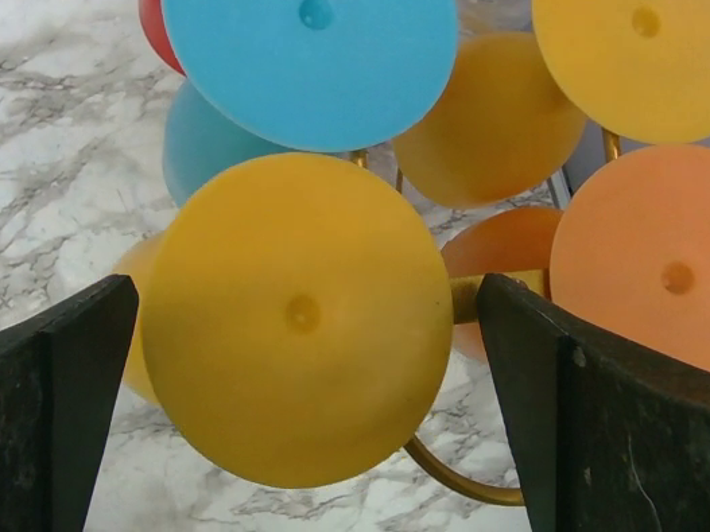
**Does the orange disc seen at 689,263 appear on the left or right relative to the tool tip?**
To center on the orange disc seen at 689,263, the arm must translate right.

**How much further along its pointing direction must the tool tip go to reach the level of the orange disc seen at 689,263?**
The along-axis distance from the fingertips to the orange disc seen at 689,263 works out to 1.0 centimeters.

